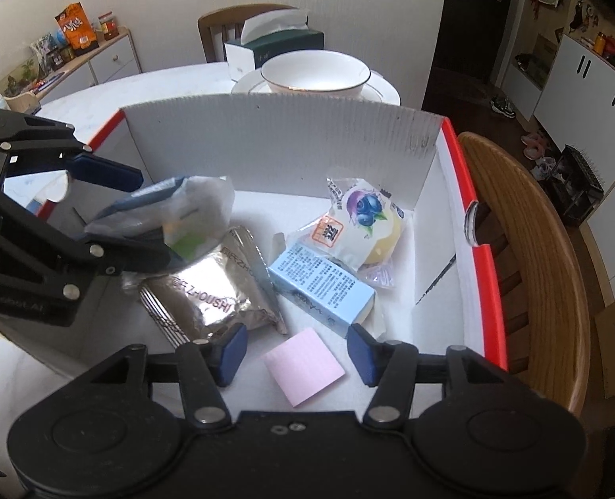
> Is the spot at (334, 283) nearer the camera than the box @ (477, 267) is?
No
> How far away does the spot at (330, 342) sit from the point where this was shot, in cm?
20.4
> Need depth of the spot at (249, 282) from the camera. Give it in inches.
7.4
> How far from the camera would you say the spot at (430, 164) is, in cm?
22.4
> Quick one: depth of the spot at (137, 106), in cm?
20.9
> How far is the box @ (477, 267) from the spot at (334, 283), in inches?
3.8
